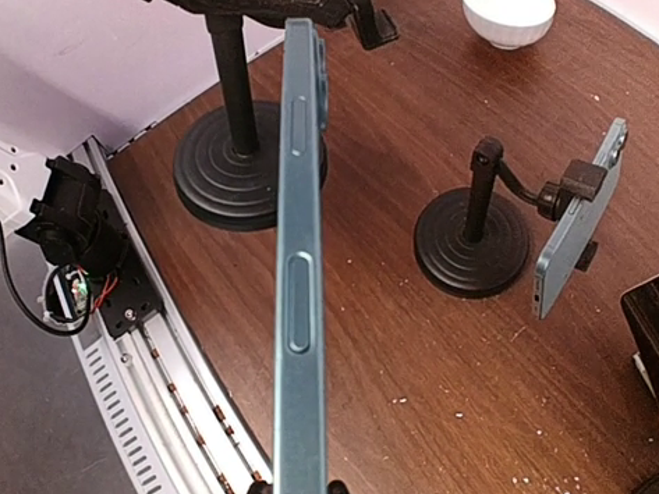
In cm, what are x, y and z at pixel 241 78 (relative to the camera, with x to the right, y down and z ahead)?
(-4.9, -9.7, 25.7)

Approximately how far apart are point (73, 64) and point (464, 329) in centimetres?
56.0

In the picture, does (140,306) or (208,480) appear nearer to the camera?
(208,480)

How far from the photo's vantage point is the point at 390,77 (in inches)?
21.92

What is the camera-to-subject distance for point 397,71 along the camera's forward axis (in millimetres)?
560

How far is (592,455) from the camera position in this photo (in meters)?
0.335

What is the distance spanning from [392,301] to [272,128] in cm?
19.4

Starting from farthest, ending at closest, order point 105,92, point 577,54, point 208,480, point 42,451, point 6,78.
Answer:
point 105,92, point 577,54, point 6,78, point 42,451, point 208,480

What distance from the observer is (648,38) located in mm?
520

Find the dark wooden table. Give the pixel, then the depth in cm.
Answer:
(396, 377), 40.0 cm

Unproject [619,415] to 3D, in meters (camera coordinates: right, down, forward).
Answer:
(0.256, 0.146, 0.344)

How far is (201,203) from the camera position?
0.304m

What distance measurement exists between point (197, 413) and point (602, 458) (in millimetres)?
370

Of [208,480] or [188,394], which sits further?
[188,394]

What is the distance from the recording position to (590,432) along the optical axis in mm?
344

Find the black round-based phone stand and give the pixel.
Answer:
(244, 160)

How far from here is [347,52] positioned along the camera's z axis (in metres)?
0.592

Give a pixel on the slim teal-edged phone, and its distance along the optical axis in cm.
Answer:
[298,266], 7.8 cm

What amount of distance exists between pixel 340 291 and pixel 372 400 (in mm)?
107

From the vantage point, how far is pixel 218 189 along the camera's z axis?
0.309m
